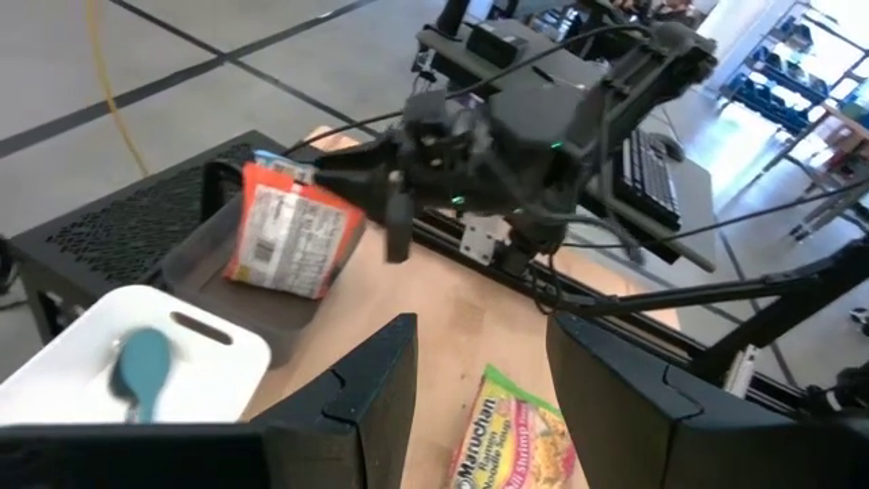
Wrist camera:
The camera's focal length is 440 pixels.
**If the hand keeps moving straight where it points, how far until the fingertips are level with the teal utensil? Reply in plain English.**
The teal utensil: 21.6 cm.

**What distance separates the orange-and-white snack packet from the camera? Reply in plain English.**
It's 44.6 cm away.

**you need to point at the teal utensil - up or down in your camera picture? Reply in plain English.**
Should be down.

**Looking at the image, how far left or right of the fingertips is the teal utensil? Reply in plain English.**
It's 26.2 cm left.

